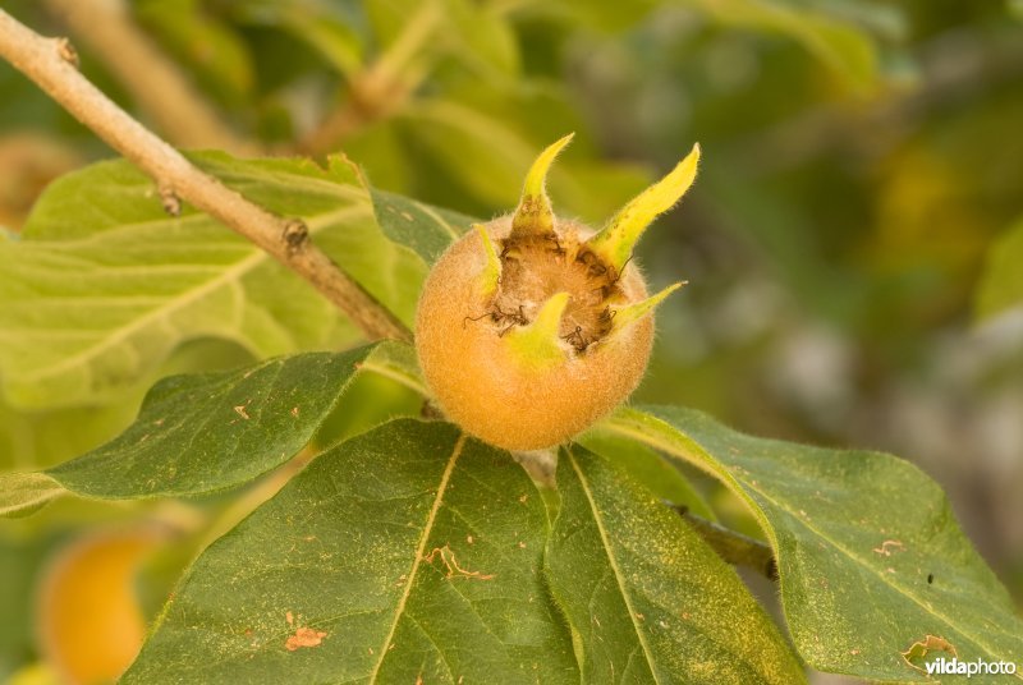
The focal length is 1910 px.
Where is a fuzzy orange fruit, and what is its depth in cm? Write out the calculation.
Location: (541, 317)
Edge pixels: (459, 424), (695, 148)
Size in pixels = √((695 − 459)² + (424 − 148)²) = 363 px
Actual size ≈ 4.7 cm
Depth = focal length × actual size ÷ size in pixels = 1910 × 4.7 ÷ 363 = 24.7 cm
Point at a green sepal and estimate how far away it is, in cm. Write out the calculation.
Location: (643, 214)
Edge pixels: (600, 257), (698, 145)
Size in pixels = √((698 − 600)² + (257 − 145)²) = 149 px
Actual size ≈ 1.9 cm
Depth = focal length × actual size ÷ size in pixels = 1910 × 1.9 ÷ 149 = 24.4 cm
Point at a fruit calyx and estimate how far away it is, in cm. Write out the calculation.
Location: (567, 267)
Edge pixels: (495, 331), (697, 150)
Size in pixels = √((697 − 495)² + (331 − 150)²) = 271 px
Actual size ≈ 3.6 cm
Depth = focal length × actual size ÷ size in pixels = 1910 × 3.6 ÷ 271 = 25.4 cm
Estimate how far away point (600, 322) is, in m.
0.252
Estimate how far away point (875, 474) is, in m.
0.293
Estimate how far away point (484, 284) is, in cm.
24.5
